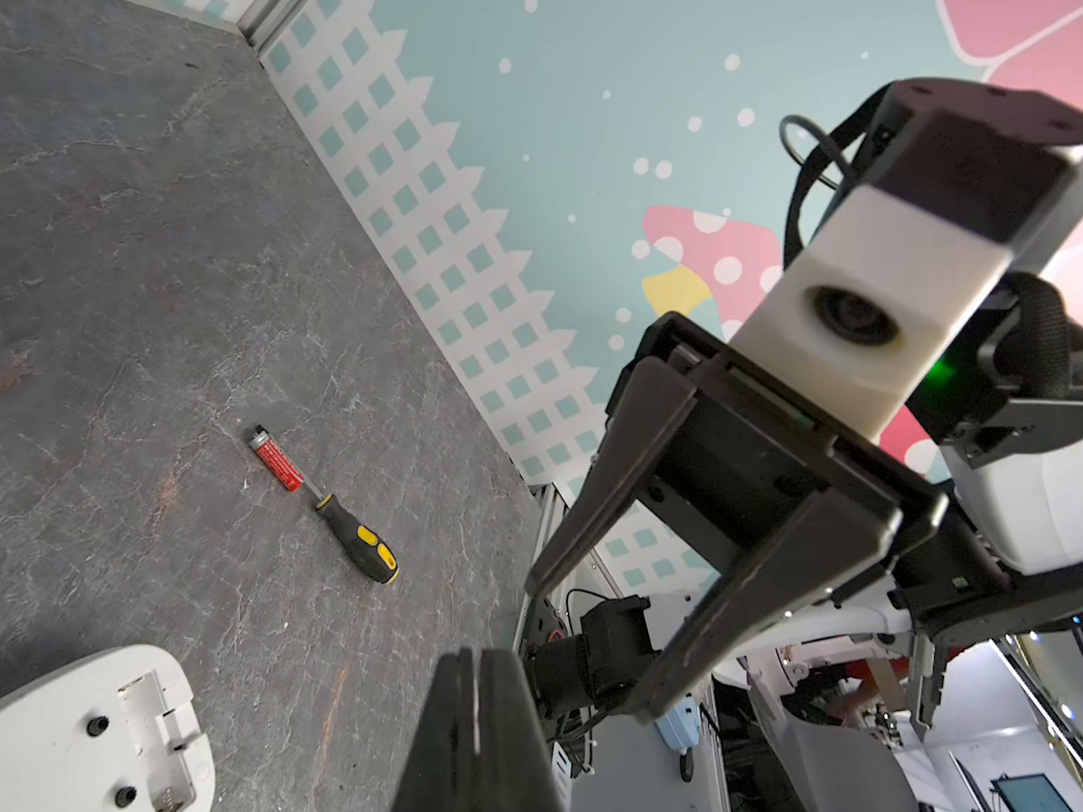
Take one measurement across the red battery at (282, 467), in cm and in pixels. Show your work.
Real size ≈ 5.1 cm
Edge pixels: (253, 433), (299, 487)
Size in the image = √((299 - 253)² + (487 - 433)²) = 71 px
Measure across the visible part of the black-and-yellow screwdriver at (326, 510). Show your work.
Real size ≈ 15.3 cm
Edge pixels: (252, 435), (394, 578)
Size in the image = √((394 - 252)² + (578 - 435)²) = 202 px
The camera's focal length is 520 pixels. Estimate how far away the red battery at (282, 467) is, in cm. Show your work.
Depth = focal length · real size / size in the image = 520 · 5.1 / 71 = 37.4 cm
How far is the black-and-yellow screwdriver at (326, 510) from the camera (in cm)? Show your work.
Depth = focal length · real size / size in the image = 520 · 15.3 / 202 = 39.4 cm
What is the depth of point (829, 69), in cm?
54.8
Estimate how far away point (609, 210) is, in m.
0.656
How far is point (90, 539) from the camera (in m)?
0.278
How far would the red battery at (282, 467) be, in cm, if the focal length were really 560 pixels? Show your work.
Depth = focal length · real size / size in the image = 560 · 5.1 / 71 = 40.2 cm
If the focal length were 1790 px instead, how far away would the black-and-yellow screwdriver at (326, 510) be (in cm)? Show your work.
Depth = focal length · real size / size in the image = 1790 · 15.3 / 202 = 135.6 cm
